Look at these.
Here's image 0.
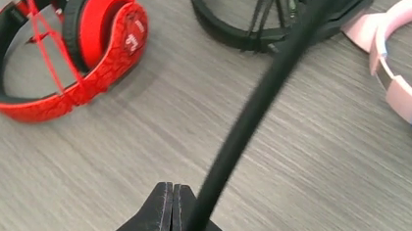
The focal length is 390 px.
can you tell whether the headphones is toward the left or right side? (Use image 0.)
Left.
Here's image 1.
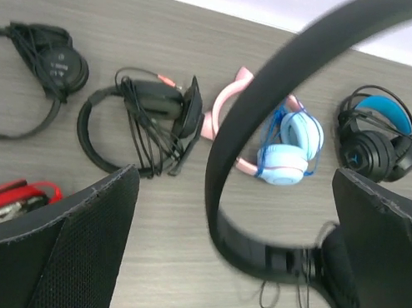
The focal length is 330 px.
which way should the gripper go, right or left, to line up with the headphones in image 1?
Left.
